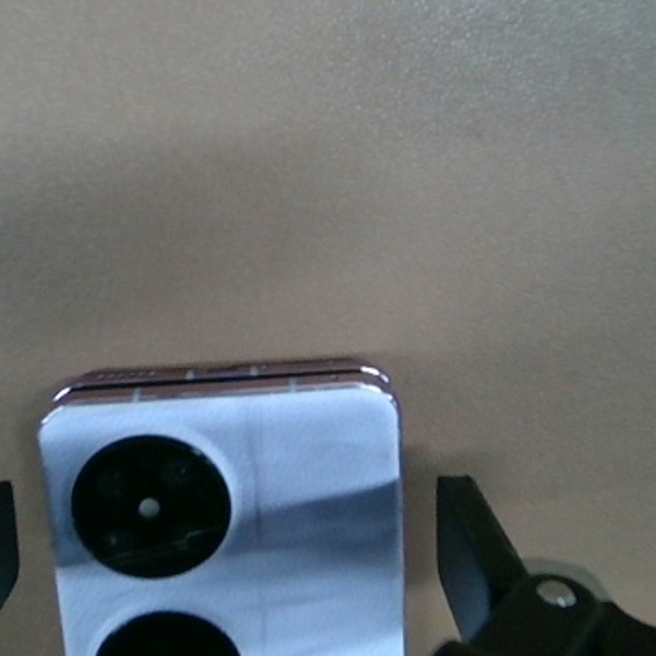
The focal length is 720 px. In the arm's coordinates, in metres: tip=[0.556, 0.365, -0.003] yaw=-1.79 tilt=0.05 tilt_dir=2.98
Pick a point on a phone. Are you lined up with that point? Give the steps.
Phone: pixel (218, 514)
Where the gripper would land: (227, 490)
Gap right in the image: about -0.001 m
Gap up in the image: about 0.008 m, ignoring height (the point only appears below the landing spot because of the viewpoint)
Image right, in the arm's axes = (cos(yaw), sin(yaw)) = (cos(-1.79), sin(-1.79)) = (-0.217, -0.976)
Image up, in the arm's axes = (-sin(yaw), cos(yaw)) = (0.976, -0.217)
Move = gap right * image right + gap up * image up = -0.001 * (-0.217, -0.976) + 0.008 * (0.976, -0.217) = (0.008, -0.001) m
Goal = tip + move = (0.556, 0.365) + (0.008, -0.001) = (0.564, 0.364) m
Length of the move = sqrt(0.008^2 + (-0.001)^2) = 0.008 m
Lined up (within 0.02 m)? 0.008 < 0.02, so yes
